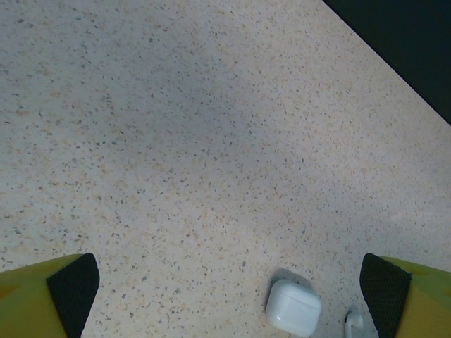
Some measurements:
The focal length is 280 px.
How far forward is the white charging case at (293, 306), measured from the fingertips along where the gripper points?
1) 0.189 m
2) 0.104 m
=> 2
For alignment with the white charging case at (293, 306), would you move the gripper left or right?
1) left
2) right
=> 2
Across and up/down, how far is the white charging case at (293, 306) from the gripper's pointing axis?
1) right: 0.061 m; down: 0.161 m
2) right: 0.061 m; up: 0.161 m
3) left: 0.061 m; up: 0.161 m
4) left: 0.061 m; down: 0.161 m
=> 1
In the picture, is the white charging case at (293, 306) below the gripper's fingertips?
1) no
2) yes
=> 2
